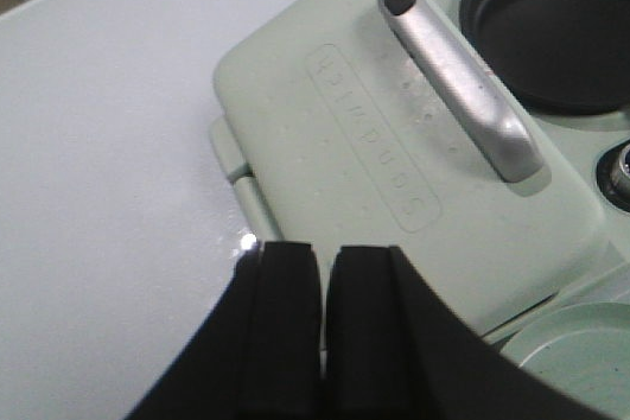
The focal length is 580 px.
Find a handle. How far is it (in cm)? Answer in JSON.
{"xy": [453, 68], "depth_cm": 31.0}
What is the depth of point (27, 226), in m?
0.510
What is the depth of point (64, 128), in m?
0.560
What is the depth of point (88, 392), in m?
0.428
